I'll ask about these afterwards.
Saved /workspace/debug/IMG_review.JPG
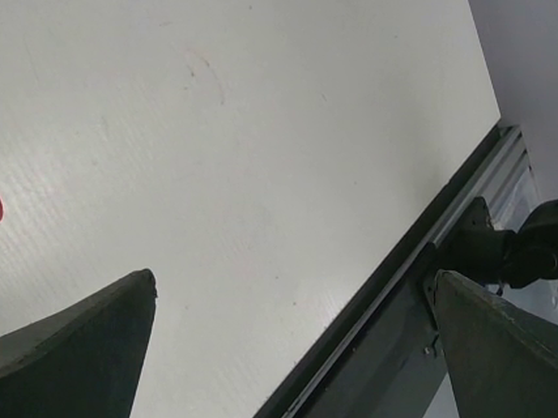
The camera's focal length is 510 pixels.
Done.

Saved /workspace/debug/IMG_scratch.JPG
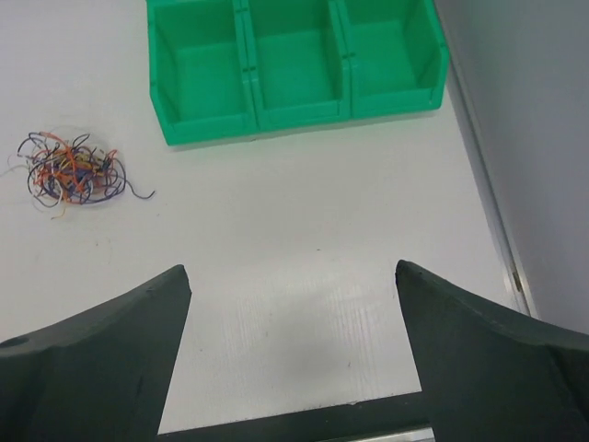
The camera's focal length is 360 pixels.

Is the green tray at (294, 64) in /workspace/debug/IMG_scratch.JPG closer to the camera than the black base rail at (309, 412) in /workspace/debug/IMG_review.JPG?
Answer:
No
